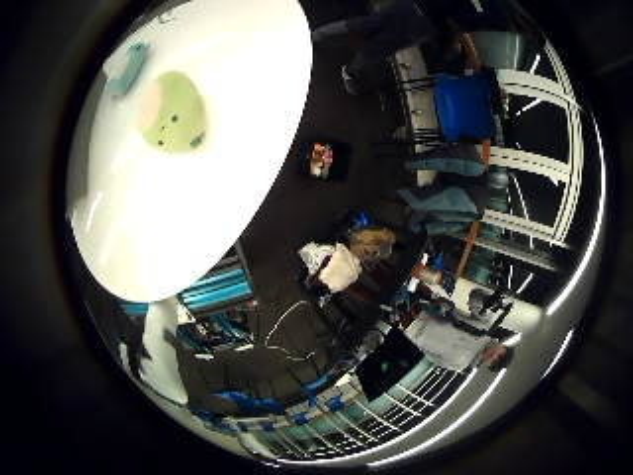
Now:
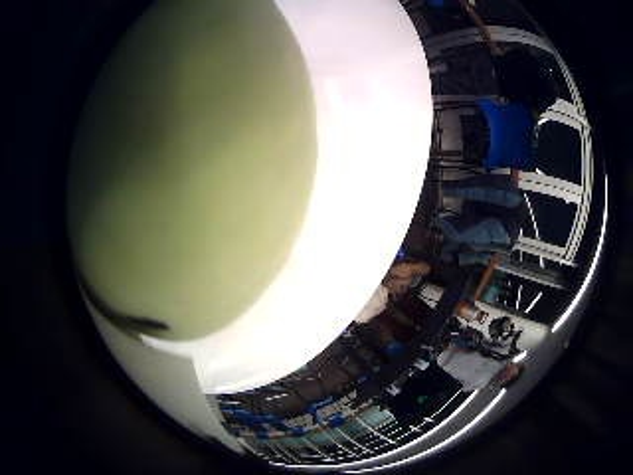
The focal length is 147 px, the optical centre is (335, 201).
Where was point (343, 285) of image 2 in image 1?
[237, 179]
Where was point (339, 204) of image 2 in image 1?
[230, 136]
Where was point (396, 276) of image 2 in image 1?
[361, 241]
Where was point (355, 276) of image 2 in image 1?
[244, 175]
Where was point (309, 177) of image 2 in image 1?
[218, 126]
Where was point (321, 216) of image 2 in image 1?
[222, 141]
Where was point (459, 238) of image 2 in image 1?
[422, 207]
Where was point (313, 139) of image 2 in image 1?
[221, 113]
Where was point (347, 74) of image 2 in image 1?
[236, 83]
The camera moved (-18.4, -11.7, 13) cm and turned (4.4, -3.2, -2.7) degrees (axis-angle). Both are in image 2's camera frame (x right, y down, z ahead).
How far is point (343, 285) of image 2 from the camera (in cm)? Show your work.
In image 1: (237, 179)
Lens distortion: too large to triangulate
Estimated depth ≈ 13.8 cm
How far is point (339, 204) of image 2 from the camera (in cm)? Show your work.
In image 1: (230, 136)
Lens distortion: too large to triangulate
Estimated depth ≈ 11.8 cm
